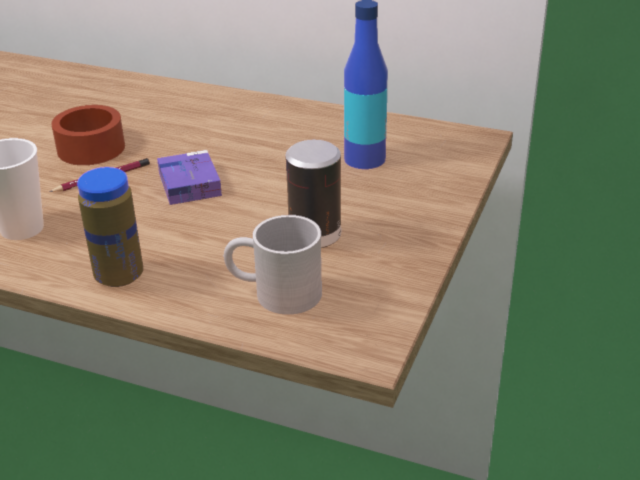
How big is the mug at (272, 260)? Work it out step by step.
Real size ≈ 10.7 cm
Edge pixels: (271, 218), (274, 312)
Apparent size = sqrt((274 - 271)^2 + (312 - 218)^2) = 94 px
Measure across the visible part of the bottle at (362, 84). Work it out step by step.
Real size ≈ 5.8 cm
Edge pixels: (344, 84), (387, 84)
Apparent size = 387 - 344 = 43 px
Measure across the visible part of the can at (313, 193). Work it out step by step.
Real size ≈ 6.4 cm
Edge pixels: (287, 193), (340, 193)
Apparent size = 340 - 287 = 53 px
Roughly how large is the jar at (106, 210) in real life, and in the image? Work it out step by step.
Real size ≈ 14.0 cm
Edge pixels: (100, 168), (119, 286)
Apparent size = sqrt((119 - 100)^2 + (286 - 168)^2) = 120 px
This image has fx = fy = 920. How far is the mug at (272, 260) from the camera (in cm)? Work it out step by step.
Distance from the camera = focal length * real size / apparent size = 920 * 10.7 / 94 = 104.7 cm
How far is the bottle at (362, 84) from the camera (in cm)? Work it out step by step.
Distance from the camera = focal length * real size / apparent size = 920 * 5.8 / 43 = 124.1 cm
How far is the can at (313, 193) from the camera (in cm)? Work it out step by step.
Distance from the camera = focal length * real size / apparent size = 920 * 6.4 / 53 = 111.1 cm
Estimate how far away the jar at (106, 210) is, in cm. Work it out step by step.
Distance from the camera = focal length * real size / apparent size = 920 * 14.0 / 120 = 107.3 cm
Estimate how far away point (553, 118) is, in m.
3.365
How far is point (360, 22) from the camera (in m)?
1.197
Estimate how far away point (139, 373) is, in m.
2.218
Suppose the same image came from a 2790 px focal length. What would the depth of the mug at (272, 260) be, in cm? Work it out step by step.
Distance from the camera = focal length * real size / apparent size = 2790 * 10.7 / 94 = 317.6 cm
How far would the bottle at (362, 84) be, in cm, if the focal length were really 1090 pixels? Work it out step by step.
Distance from the camera = focal length * real size / apparent size = 1090 * 5.8 / 43 = 147.0 cm
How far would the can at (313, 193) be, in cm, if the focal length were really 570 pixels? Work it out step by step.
Distance from the camera = focal length * real size / apparent size = 570 * 6.4 / 53 = 68.8 cm
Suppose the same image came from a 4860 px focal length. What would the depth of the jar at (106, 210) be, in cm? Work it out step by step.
Distance from the camera = focal length * real size / apparent size = 4860 * 14.0 / 120 = 567.0 cm
